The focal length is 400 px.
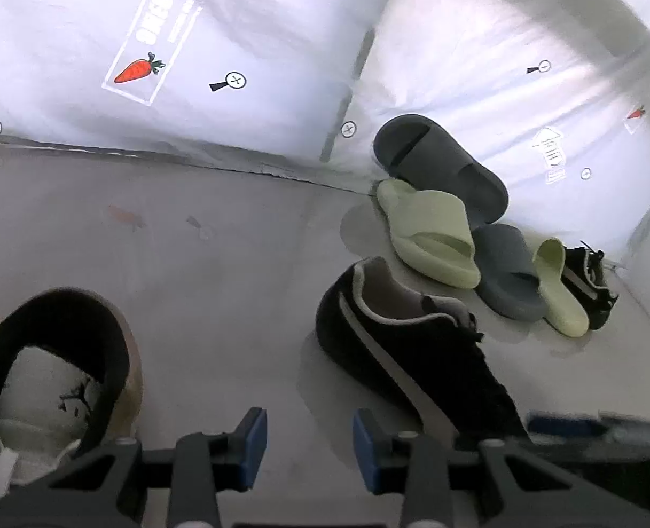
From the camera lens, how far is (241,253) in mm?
406

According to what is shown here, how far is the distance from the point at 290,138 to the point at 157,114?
0.661 feet

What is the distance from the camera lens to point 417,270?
1.563 feet

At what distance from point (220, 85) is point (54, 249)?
319 millimetres

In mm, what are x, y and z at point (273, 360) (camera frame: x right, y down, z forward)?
(-41, 76, 307)

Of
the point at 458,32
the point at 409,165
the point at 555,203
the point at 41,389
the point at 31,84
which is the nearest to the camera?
the point at 41,389

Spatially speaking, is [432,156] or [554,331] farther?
[432,156]

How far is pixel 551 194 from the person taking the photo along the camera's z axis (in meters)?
0.72

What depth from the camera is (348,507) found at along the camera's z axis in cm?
22.3

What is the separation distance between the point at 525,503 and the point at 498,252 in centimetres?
48.4

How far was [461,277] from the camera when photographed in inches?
18.45

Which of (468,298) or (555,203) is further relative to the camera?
(555,203)

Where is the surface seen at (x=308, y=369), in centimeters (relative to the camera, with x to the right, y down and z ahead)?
(-1.3, 8.4, 31.1)

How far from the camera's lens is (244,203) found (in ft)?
1.63

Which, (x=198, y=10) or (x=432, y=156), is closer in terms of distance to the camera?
(x=198, y=10)

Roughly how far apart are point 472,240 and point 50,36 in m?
0.65

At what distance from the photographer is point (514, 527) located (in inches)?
2.00

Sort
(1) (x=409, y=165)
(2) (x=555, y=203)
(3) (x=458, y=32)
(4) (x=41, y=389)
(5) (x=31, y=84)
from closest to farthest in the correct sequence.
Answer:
(4) (x=41, y=389)
(5) (x=31, y=84)
(3) (x=458, y=32)
(1) (x=409, y=165)
(2) (x=555, y=203)

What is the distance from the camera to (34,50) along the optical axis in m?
0.39

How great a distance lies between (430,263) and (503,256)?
4.53 inches

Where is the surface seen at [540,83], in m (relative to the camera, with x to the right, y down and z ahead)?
(0.377, -0.331, 0.576)

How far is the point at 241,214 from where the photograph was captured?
471 millimetres

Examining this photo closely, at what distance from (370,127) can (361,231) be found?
195 mm
